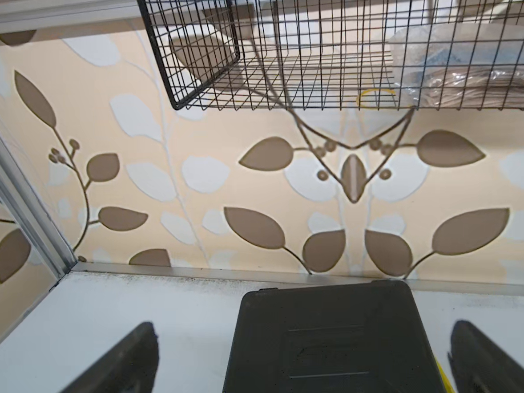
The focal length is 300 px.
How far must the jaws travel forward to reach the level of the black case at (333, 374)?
About 0.131 m.
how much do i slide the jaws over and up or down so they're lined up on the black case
Correction is 0.033 m to the right and 0.231 m down.
